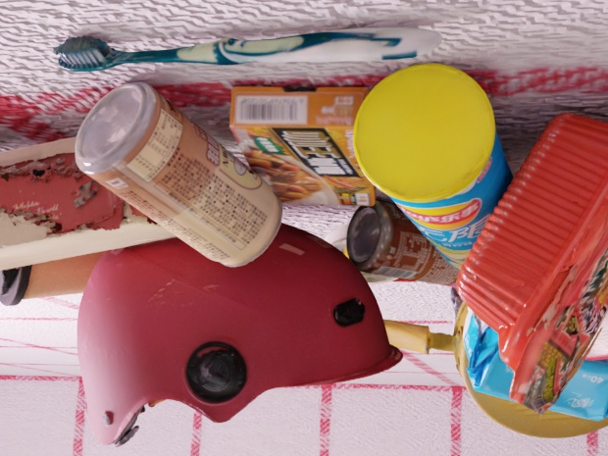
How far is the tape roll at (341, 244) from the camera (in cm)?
79.0
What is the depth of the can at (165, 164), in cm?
51.3
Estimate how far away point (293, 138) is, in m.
0.537
